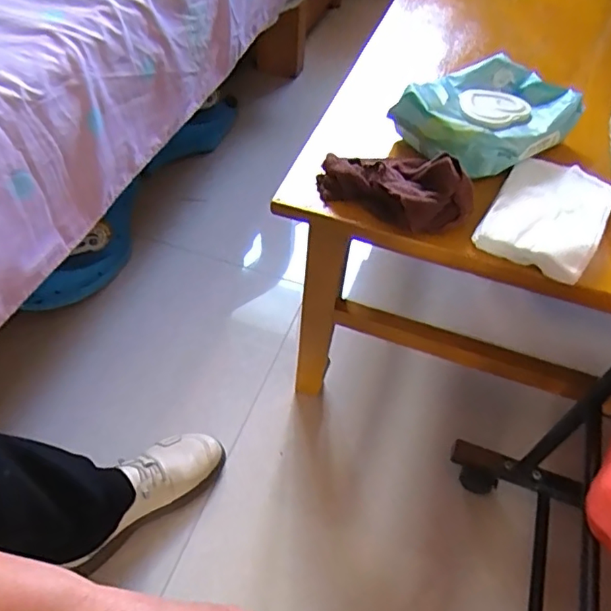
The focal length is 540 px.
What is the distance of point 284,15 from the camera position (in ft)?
4.369

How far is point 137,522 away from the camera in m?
0.723

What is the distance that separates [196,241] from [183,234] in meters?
0.030

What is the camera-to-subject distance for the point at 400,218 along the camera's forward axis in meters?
0.522

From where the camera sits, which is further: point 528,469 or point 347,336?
point 347,336

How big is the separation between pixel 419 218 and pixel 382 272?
0.481 meters

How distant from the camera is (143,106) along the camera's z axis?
2.728 feet

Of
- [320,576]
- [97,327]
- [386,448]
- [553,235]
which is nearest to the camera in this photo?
[553,235]

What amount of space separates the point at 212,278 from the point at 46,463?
53.7 cm

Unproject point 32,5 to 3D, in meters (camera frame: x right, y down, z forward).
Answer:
(-0.384, -0.422, 0.766)

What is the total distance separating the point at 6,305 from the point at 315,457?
0.469 metres

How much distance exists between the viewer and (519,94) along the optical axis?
620mm

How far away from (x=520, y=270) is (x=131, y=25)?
2.138 ft

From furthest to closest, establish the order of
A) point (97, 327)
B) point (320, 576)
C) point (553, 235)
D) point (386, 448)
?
point (97, 327)
point (386, 448)
point (320, 576)
point (553, 235)

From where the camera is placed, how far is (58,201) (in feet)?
2.370

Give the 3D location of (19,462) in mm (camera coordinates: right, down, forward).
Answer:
(-250, 137, 475)

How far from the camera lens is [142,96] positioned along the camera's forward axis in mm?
818

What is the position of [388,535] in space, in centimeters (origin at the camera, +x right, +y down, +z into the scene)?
(11.5, 31.7, 74.7)

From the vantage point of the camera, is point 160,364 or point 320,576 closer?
point 320,576

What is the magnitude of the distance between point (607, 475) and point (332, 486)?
410 millimetres

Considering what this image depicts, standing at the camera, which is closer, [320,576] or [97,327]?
[320,576]

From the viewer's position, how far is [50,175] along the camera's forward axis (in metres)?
0.695

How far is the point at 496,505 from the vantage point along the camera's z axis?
75.9cm
